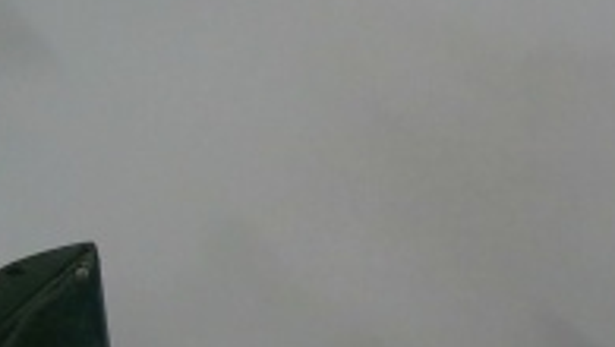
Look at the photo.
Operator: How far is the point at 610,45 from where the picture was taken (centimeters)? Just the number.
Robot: 16.2
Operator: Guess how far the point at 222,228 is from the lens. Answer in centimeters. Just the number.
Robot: 14.8
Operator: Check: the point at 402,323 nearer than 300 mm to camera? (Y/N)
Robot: Y
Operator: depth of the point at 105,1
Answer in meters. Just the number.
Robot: 0.196
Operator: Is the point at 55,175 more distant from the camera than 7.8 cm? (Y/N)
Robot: Y
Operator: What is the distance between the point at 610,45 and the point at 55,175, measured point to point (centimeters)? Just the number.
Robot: 13.5
